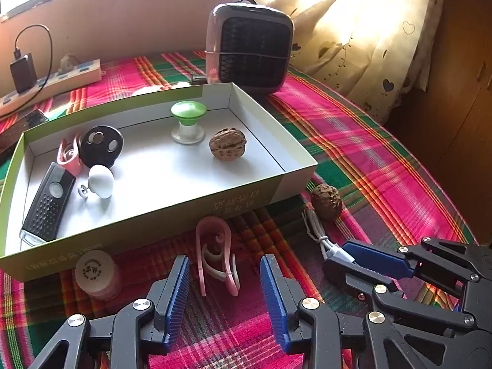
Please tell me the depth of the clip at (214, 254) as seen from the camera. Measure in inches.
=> 5.4 in
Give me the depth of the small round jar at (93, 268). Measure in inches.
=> 4.2 in
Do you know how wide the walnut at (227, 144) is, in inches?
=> 1.2 in
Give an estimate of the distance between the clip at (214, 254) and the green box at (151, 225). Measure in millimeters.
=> 42 mm
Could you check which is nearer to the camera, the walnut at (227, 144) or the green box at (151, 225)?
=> The green box
